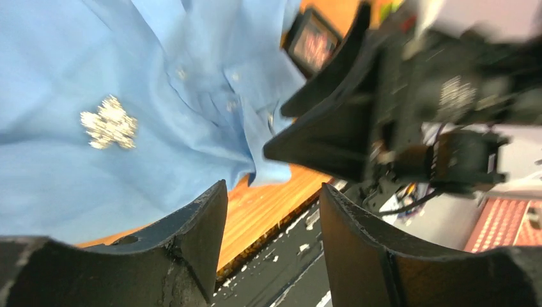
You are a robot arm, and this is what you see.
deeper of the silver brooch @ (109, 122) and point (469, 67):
The silver brooch @ (109, 122)
